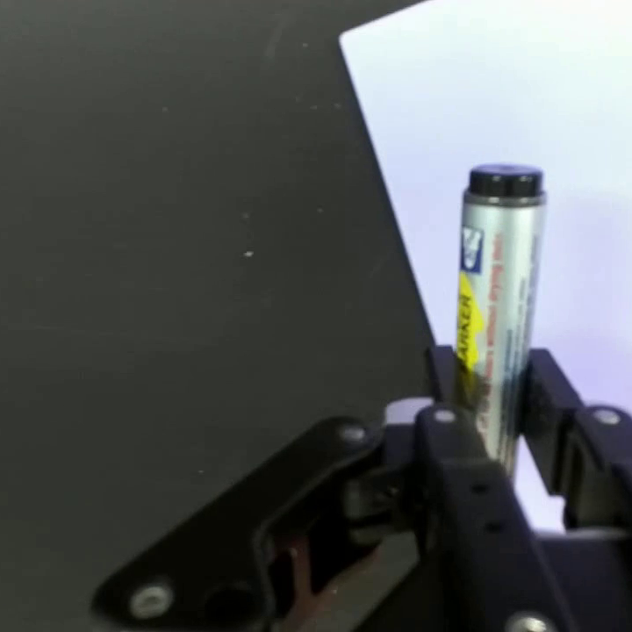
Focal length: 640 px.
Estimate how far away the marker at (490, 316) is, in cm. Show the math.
Physical size ≈ 1.8 cm
Edges: (457, 314), (532, 320)
Size in pixels = √((532 - 457)² + (320 - 314)²) = 75 px
Depth = focal length × physical size / size in pixels = 640 × 1.8 / 75 = 15.4 cm
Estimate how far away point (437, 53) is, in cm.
18.9
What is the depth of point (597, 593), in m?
0.085
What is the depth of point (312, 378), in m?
0.240
